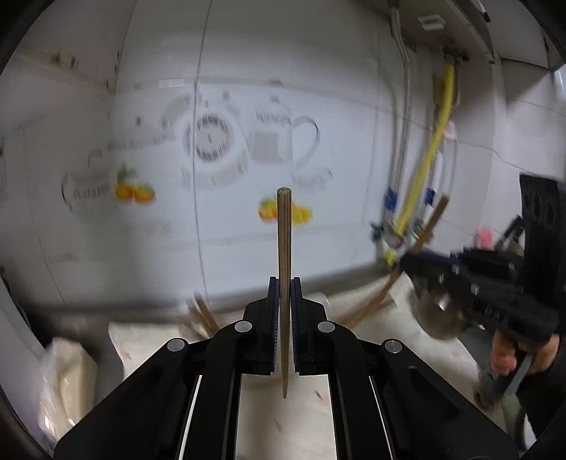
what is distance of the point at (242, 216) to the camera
~13.4 in
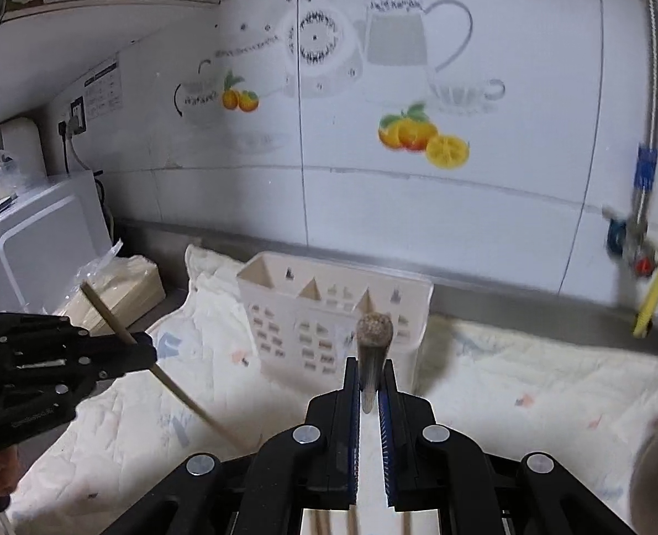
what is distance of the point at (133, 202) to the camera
~24.4 in
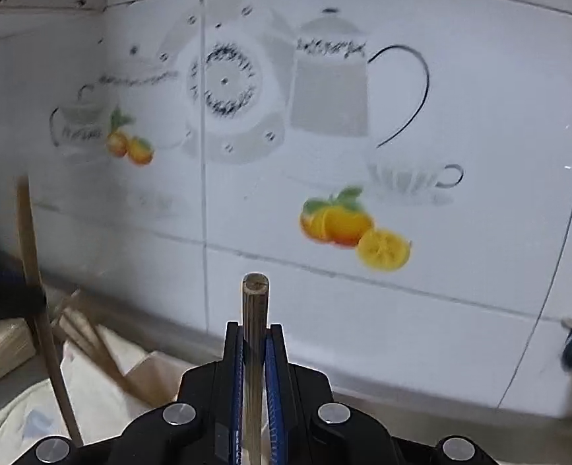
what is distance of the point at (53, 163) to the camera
~17.8 in
